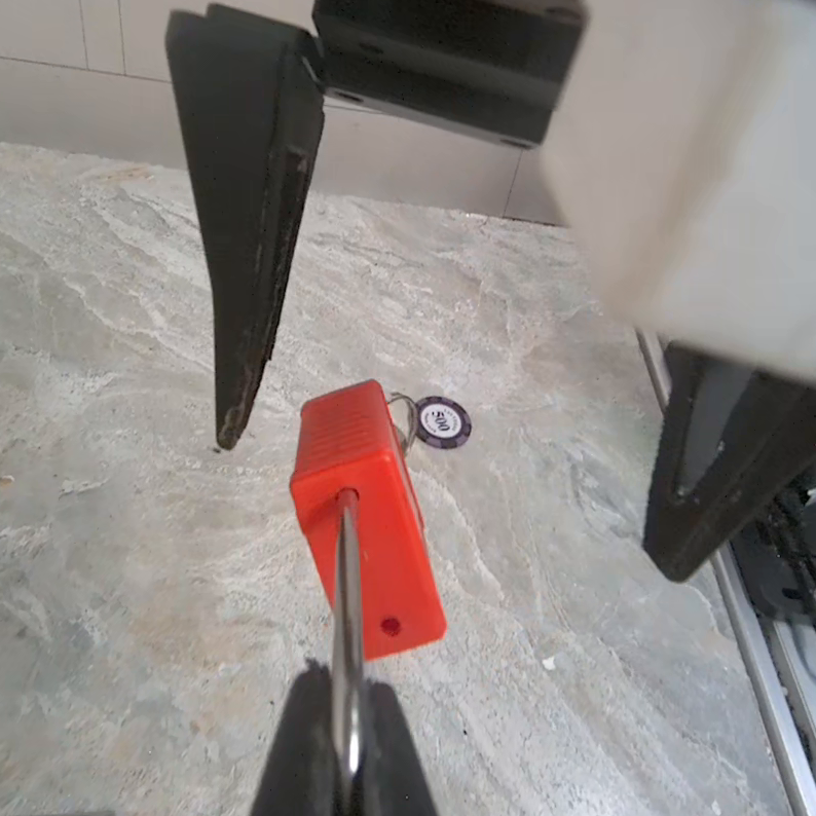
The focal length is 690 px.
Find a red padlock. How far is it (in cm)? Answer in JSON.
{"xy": [350, 452], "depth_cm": 12.7}
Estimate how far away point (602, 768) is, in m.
0.311
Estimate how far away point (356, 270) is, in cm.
56.1
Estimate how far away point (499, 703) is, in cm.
32.7
